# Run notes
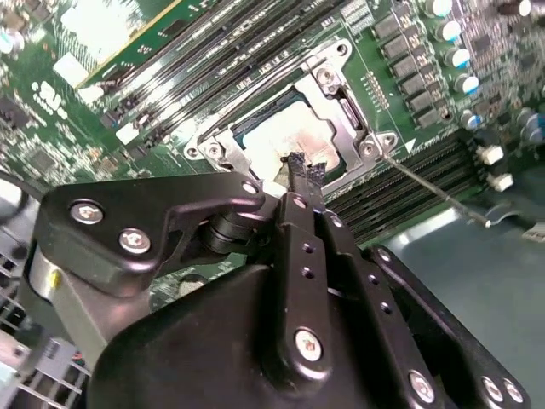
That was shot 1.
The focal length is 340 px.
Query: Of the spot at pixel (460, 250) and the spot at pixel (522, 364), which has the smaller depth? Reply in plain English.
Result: From the camera's viewpoint, the closer of the spot at pixel (460, 250) and the spot at pixel (522, 364) is the spot at pixel (522, 364).
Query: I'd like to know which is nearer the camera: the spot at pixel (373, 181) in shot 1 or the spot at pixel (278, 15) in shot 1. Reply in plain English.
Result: Of the spot at pixel (373, 181) in shot 1 and the spot at pixel (278, 15) in shot 1, the shallower in depth is the spot at pixel (278, 15) in shot 1.
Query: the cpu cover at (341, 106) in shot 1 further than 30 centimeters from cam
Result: no
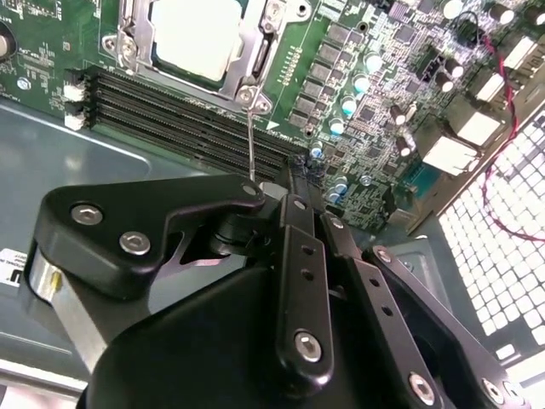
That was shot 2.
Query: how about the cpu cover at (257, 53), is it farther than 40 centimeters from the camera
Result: no
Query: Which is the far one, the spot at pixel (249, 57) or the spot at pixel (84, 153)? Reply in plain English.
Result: Of the spot at pixel (249, 57) and the spot at pixel (84, 153), the camera is farther from the spot at pixel (84, 153).
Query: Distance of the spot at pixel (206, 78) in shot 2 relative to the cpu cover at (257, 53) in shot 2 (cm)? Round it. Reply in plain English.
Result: The estimated distance from the spot at pixel (206, 78) in shot 2 to the cpu cover at (257, 53) in shot 2 is 3 centimeters.
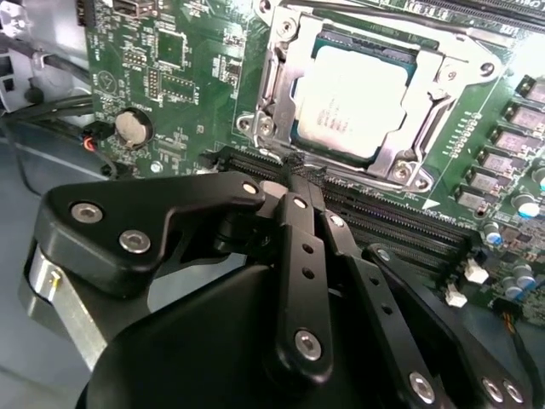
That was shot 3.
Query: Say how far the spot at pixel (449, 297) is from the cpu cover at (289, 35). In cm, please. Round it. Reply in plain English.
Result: Straight-line distance, the spot at pixel (449, 297) to the cpu cover at (289, 35): 15 centimeters.
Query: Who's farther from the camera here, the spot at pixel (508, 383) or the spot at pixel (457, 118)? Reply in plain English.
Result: Checking the spot at pixel (508, 383) against the spot at pixel (457, 118), the farther from the camera turns out to be the spot at pixel (457, 118).
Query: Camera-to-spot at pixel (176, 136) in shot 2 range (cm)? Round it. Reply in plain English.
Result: The distance between the lens and the spot at pixel (176, 136) in shot 2 is 22 centimeters.
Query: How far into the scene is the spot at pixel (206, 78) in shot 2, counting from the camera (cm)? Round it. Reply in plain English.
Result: The camera depth at the spot at pixel (206, 78) in shot 2 is 19 centimeters.
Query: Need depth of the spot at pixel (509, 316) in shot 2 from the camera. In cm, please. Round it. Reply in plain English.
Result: The spot at pixel (509, 316) in shot 2 sits 13 centimeters from the camera.
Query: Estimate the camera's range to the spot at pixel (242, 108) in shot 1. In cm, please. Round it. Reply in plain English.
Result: In camera coordinates, the spot at pixel (242, 108) in shot 1 has a depth of 17 centimeters.
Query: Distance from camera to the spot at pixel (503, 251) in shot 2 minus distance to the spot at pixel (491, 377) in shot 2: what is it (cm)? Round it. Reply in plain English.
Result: From the viewpoint, the spot at pixel (503, 251) in shot 2 is farther than the spot at pixel (491, 377) in shot 2 by approximately 7 centimeters.
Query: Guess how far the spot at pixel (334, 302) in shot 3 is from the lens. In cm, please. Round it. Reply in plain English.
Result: From the lens, the spot at pixel (334, 302) in shot 3 is about 9 centimeters away.
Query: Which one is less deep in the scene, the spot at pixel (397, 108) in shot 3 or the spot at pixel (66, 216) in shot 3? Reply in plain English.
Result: Of the spot at pixel (66, 216) in shot 3 and the spot at pixel (397, 108) in shot 3, the one nearer the lens is the spot at pixel (66, 216) in shot 3.
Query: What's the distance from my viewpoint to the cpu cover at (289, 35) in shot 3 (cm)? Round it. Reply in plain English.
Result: From where the picture was taken, the cpu cover at (289, 35) in shot 3 is about 14 centimeters away.
